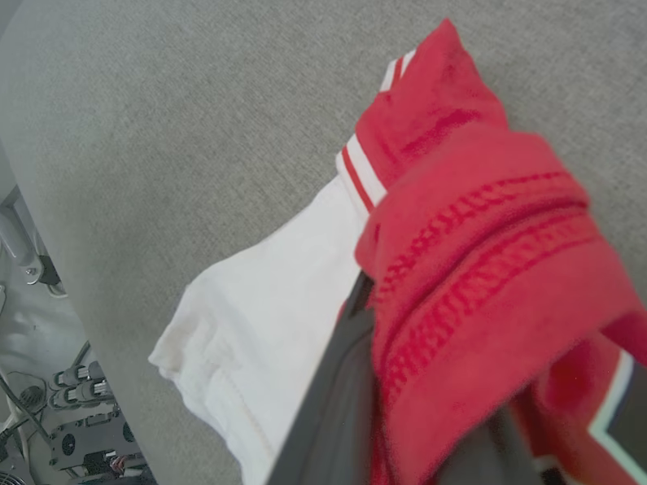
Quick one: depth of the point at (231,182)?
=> Around 21.5cm.
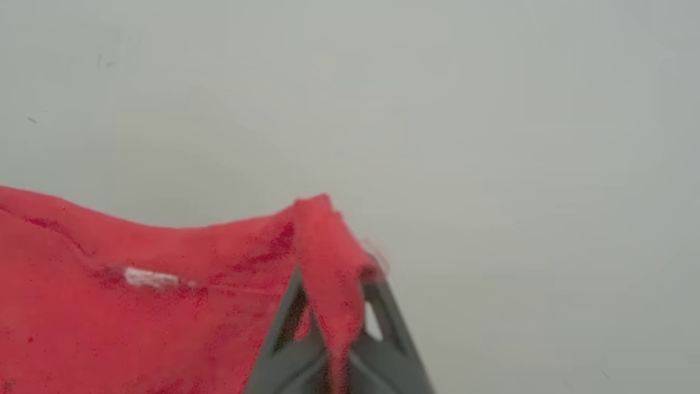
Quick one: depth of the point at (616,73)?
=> Around 39.0cm.
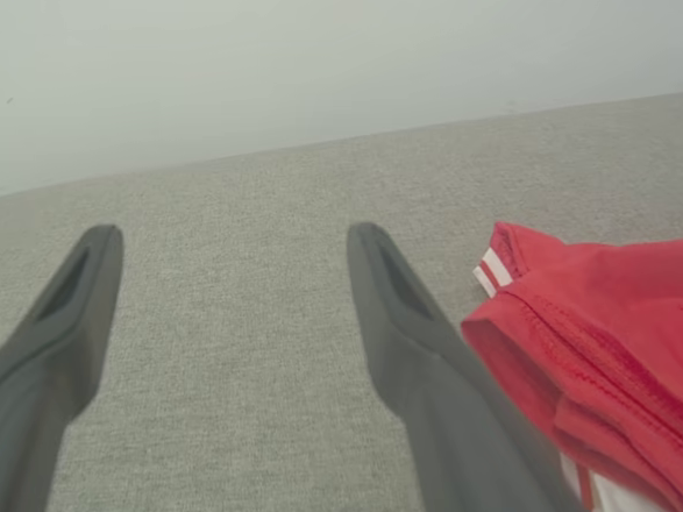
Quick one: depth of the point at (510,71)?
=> Around 66.1cm.
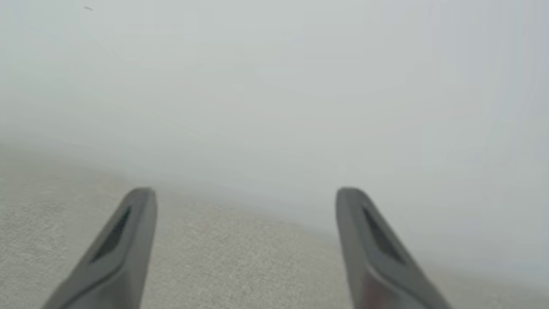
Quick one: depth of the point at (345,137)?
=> Around 57.0cm.
